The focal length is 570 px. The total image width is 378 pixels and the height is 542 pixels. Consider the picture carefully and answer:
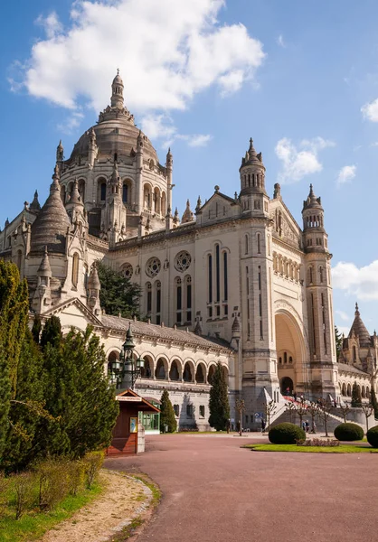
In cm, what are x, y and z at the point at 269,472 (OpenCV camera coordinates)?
(287, 726, 2036)

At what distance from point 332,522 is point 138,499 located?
547 cm

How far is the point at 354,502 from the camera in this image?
14.7 metres

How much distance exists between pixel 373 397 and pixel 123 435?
53.1 meters

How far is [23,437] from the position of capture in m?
16.1

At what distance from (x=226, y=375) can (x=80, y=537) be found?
47.9 meters

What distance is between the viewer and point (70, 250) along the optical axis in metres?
44.5

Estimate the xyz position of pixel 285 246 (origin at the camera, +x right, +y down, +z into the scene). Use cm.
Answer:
(1212, -313, 7131)

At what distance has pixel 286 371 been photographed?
73250 mm

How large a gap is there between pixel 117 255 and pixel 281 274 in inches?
841

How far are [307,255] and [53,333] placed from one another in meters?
57.4

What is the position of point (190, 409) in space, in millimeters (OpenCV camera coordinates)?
(127, 13017, 53156)

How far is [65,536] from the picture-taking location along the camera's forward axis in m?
11.8

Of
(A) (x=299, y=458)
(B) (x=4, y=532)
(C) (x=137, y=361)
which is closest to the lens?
(B) (x=4, y=532)

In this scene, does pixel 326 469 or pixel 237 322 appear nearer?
pixel 326 469

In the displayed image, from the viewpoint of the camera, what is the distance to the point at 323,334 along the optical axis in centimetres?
7338

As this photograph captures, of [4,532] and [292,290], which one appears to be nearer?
[4,532]

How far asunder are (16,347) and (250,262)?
4722cm

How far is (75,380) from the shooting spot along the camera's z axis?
65.4 feet

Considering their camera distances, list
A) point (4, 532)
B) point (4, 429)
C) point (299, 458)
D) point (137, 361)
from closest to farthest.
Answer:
point (4, 532), point (4, 429), point (299, 458), point (137, 361)

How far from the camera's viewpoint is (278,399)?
58.7 m

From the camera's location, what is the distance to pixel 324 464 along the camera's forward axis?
907 inches

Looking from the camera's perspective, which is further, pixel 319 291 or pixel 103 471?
pixel 319 291
